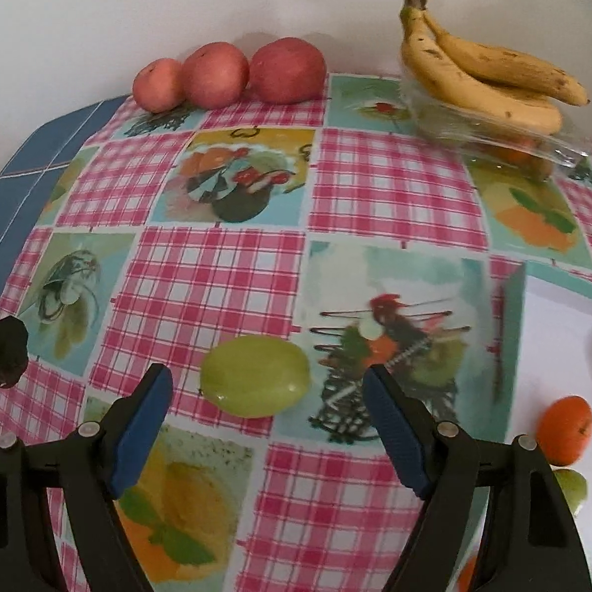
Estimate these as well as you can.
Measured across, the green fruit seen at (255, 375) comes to 5.0cm.
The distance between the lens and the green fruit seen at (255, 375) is 12.7cm.
